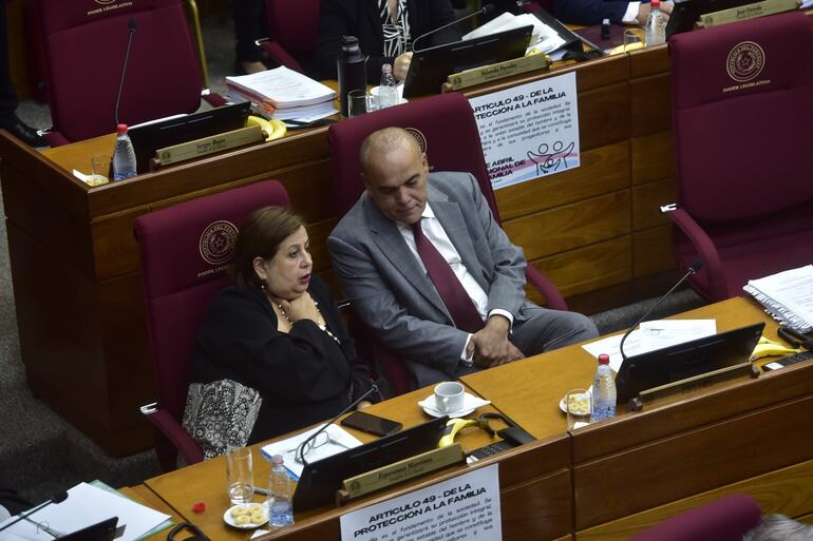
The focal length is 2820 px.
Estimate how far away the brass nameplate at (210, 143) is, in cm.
755.9
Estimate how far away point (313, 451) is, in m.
5.863
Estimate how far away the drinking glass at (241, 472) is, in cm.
553.9
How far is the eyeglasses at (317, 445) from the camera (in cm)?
586.3
